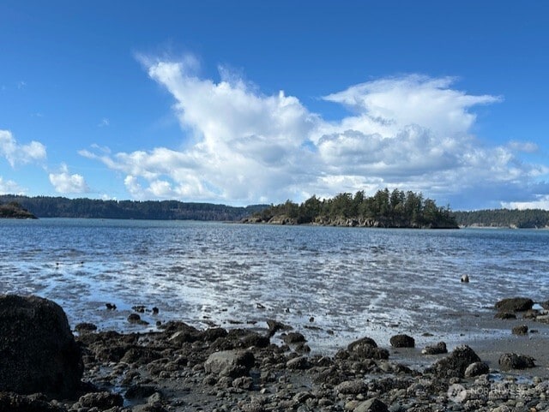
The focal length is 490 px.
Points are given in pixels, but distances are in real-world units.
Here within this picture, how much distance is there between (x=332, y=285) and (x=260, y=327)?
1356 cm

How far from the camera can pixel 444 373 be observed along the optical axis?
13273mm

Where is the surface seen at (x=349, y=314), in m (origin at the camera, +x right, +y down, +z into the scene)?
(3.53, 5.13, 23.00)

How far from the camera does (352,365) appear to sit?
13.9 meters

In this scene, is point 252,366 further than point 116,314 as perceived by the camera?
No

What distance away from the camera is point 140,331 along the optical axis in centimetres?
1936

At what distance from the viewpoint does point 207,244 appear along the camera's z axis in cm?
7844

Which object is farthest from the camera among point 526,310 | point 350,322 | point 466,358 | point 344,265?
point 344,265

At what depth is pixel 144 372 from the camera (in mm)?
13391

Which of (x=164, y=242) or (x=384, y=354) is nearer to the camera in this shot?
(x=384, y=354)

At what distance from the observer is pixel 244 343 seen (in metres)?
16.4

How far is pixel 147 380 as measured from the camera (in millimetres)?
12586

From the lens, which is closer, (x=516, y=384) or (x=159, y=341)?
(x=516, y=384)

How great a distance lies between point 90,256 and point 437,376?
44871 mm

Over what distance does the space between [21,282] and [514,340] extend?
27641 millimetres

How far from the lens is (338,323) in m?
21.0

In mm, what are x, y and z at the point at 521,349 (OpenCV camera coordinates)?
(8644, 5021, 17125)

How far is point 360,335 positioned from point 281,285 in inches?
549

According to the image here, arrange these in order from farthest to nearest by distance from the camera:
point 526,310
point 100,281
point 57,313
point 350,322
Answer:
point 100,281
point 526,310
point 350,322
point 57,313

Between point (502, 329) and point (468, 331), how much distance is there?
1725 millimetres

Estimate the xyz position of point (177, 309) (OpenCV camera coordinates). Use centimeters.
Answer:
(-474, 505, 2377)

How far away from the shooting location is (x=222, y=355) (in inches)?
530

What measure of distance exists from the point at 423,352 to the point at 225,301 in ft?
41.5
